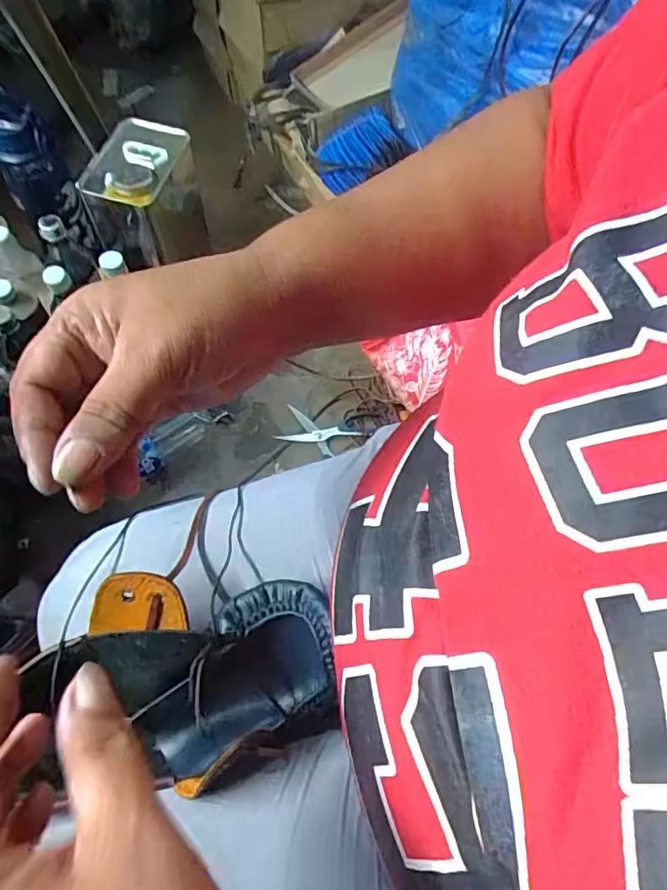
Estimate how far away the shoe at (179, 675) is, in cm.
32.9
